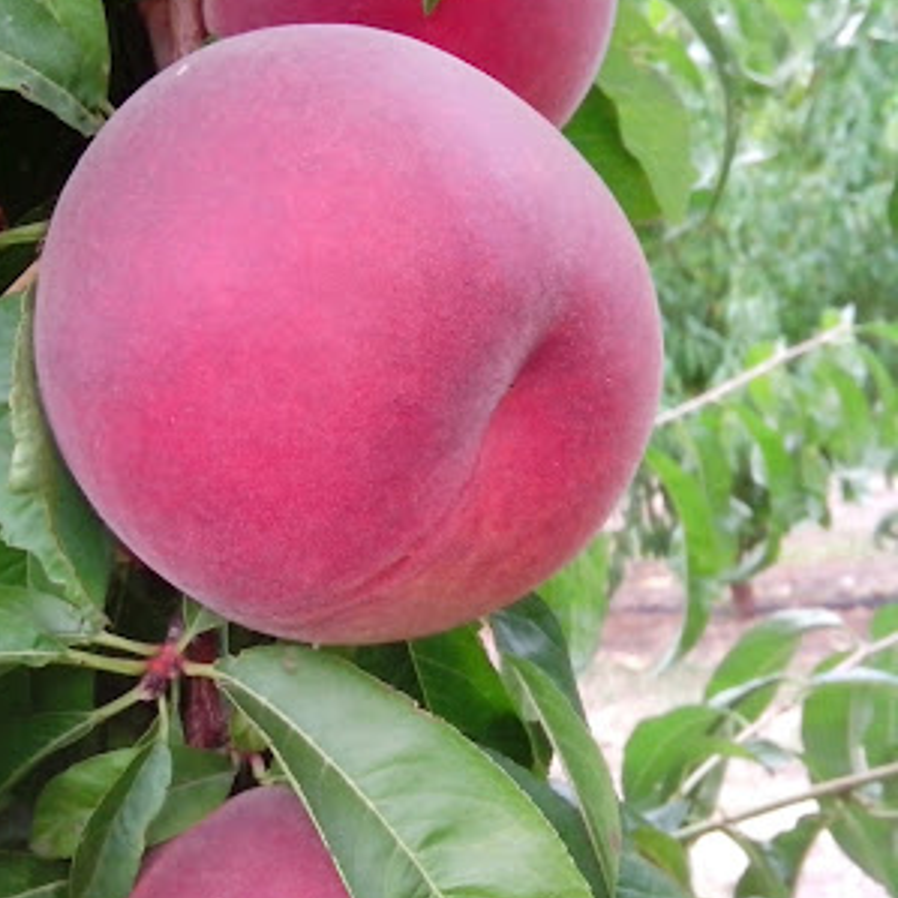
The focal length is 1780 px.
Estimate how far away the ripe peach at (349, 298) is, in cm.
20.7
